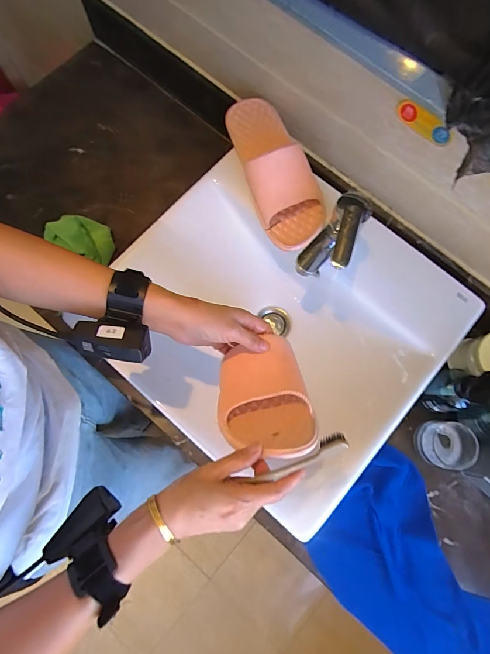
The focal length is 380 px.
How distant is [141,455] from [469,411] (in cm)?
53.6

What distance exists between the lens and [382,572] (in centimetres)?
56.8

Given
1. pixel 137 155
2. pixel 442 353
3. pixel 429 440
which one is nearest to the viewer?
pixel 442 353

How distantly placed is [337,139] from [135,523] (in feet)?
1.91

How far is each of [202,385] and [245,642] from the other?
1037 millimetres

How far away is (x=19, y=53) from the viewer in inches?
50.99

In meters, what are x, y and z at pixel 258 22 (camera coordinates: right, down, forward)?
(0.018, -0.412, 0.513)

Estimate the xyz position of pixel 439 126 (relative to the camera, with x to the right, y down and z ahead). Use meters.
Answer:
(0.236, -0.243, 0.460)

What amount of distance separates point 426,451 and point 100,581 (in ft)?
1.66

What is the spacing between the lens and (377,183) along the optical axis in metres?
0.60

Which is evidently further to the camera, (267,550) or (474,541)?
(267,550)

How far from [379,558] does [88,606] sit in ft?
1.47

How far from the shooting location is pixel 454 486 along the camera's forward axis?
62.6 cm

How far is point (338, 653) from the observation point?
3.765ft

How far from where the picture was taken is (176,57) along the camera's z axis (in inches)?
27.63

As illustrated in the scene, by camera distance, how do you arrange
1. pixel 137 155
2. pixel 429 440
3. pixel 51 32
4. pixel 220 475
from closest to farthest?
pixel 220 475
pixel 429 440
pixel 137 155
pixel 51 32

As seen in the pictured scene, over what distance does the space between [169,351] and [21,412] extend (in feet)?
0.88

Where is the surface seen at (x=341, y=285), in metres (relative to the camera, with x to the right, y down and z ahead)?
(0.150, -0.064, 0.592)

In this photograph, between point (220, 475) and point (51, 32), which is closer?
point (220, 475)

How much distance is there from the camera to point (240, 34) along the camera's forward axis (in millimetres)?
562

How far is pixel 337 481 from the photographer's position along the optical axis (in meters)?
0.49

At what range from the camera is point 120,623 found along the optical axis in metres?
1.16
